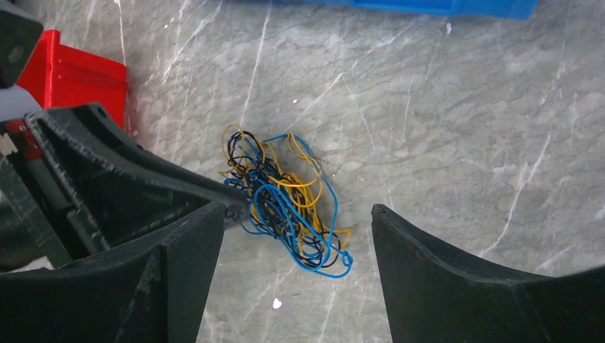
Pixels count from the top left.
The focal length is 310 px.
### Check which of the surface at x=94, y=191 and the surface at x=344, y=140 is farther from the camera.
surface at x=344, y=140

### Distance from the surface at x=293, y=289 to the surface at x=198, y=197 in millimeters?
135

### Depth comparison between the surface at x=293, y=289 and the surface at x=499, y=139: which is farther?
surface at x=293, y=289

